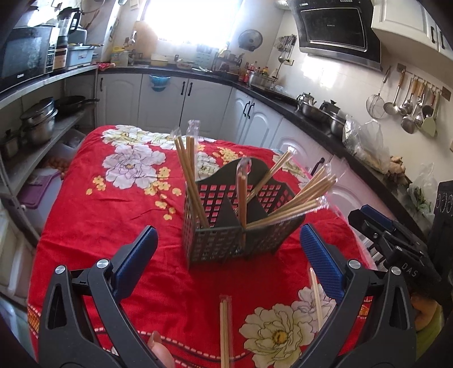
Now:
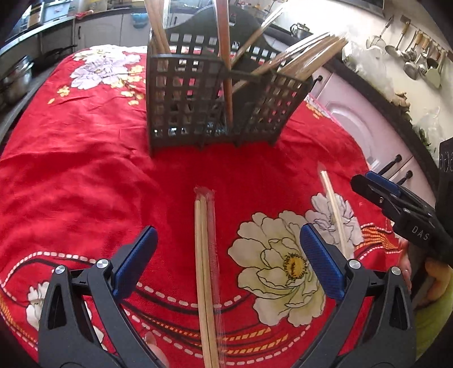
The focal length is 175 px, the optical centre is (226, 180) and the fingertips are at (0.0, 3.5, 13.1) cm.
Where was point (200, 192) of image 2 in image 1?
[223, 298]
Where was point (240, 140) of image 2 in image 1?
[249, 256]
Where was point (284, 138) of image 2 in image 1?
[282, 248]
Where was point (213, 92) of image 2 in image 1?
[233, 240]
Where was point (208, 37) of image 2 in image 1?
[228, 185]
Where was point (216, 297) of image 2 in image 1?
[231, 353]
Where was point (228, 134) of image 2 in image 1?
[241, 254]
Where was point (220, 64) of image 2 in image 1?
[239, 229]
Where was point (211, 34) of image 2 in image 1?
[231, 183]
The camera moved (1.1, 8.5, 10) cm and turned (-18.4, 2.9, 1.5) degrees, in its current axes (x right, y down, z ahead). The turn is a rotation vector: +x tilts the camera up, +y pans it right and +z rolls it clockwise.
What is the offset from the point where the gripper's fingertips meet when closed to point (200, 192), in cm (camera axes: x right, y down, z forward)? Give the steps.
In image 1: (223, 298)
Lens distortion: too large to triangulate
Depth by eye ~ 16.0 cm
Right of the camera = (x - centre x) * depth / focal length = (200 - 226) * 16.0 / 175 = -2.4 cm
Down from the camera = (y - centre y) * depth / focal length = (192 - 180) * 16.0 / 175 = 1.1 cm
Offset = (right, down, depth) - fingertips = (-2.4, 1.1, 16.0) - (0.0, 3.5, 13.1) = (-2.4, -2.4, 2.9) cm
If I closed now, would that point be between the fingertips? no
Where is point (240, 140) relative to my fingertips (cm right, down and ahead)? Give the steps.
In image 1: (249, 256)
Lens distortion: too large to triangulate
Depth by eye ~ 21.2 cm
Right of the camera = (x - centre x) * depth / focal length = (240 - 226) * 21.2 / 175 = 1.7 cm
Down from the camera = (y - centre y) * depth / focal length = (140 - 180) * 21.2 / 175 = -4.8 cm
Offset = (right, down, depth) - fingertips = (1.7, -4.8, 21.2) - (0.0, 3.5, 13.1) = (1.7, -8.3, 8.1) cm
If I closed now, would that point be between the fingertips? no
